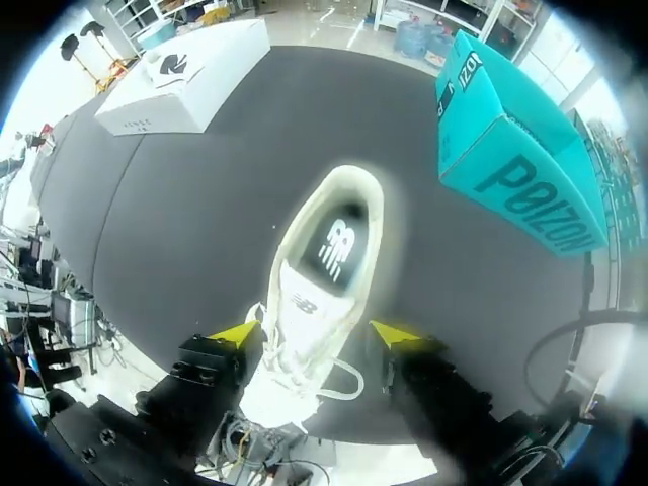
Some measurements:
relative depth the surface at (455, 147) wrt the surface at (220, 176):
-60 mm.
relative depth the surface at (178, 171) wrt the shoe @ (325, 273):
72 mm.
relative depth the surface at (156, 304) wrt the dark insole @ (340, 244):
36 mm.
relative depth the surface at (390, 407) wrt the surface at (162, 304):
-33 mm.
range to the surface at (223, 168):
278 mm.
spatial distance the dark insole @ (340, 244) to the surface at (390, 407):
232 mm.
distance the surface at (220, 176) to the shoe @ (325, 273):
206 mm.
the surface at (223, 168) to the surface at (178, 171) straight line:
90 mm.
